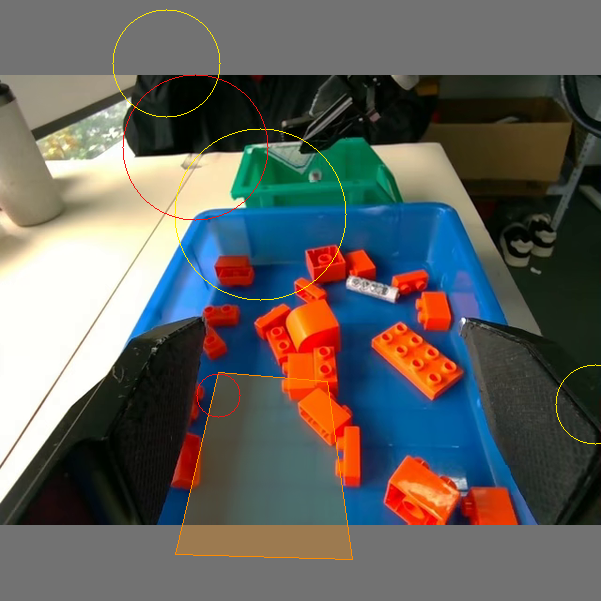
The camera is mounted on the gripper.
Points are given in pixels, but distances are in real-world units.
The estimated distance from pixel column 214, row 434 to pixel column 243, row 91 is 736 millimeters.
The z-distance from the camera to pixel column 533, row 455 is 68 millimeters.
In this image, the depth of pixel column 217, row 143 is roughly 786 millimeters.
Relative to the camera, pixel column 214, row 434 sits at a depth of 240 millimeters.
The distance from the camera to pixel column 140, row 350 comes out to 71 millimeters.
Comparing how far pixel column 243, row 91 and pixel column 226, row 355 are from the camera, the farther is pixel column 243, row 91.
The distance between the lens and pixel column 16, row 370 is 300 millimeters.
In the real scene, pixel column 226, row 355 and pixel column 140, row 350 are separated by 220 millimeters, point to point.
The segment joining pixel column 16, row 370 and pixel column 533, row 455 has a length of 361 millimeters.
